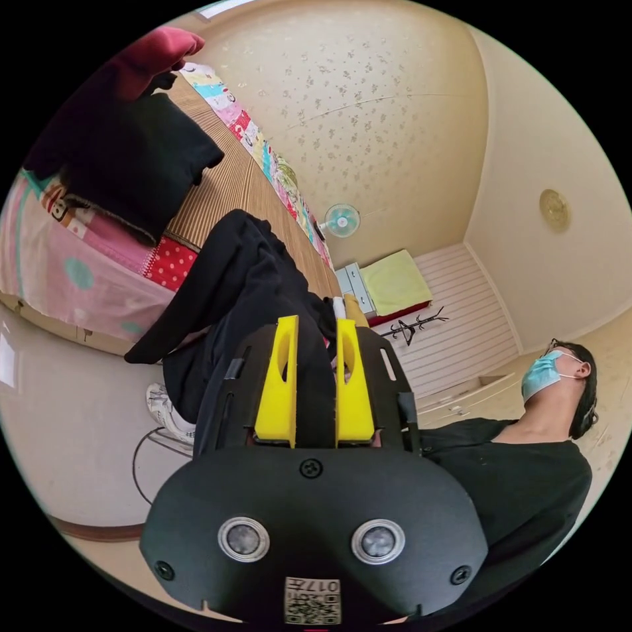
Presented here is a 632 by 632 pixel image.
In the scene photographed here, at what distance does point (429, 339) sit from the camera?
3178 millimetres

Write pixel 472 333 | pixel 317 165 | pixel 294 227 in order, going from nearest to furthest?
pixel 294 227
pixel 317 165
pixel 472 333

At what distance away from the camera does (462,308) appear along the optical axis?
9.941 ft

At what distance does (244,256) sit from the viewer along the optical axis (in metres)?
0.483

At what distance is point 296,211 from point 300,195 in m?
0.780

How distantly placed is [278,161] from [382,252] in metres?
2.619

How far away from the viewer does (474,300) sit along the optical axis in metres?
2.949

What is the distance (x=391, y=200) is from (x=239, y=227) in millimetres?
2825

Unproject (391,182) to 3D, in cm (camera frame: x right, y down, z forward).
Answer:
(107.1, -193.2, 215.9)

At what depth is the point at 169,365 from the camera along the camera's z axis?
475mm

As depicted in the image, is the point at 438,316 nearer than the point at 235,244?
No

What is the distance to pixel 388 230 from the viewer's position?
118.13 inches

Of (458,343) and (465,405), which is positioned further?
(458,343)

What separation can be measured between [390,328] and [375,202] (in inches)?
90.26

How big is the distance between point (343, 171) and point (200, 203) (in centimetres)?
231.2

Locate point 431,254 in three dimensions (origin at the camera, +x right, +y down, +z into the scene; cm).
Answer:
(255.3, -138.0, 355.1)

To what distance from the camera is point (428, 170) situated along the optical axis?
1.927 m

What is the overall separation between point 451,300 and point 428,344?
1033 millimetres

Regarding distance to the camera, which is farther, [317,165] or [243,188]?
[317,165]

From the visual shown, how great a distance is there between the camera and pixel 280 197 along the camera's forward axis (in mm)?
1327

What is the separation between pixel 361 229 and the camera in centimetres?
294.0

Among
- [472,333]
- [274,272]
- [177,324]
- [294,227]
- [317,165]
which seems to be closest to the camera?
[177,324]

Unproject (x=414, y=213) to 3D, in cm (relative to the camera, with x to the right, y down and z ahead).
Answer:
(168.5, -178.7, 266.6)
